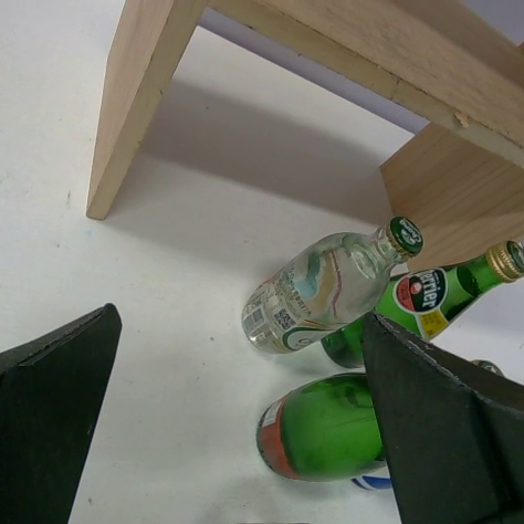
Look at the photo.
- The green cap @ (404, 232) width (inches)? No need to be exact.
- 1 inch.
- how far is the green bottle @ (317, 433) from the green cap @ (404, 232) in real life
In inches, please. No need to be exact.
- 5 inches.
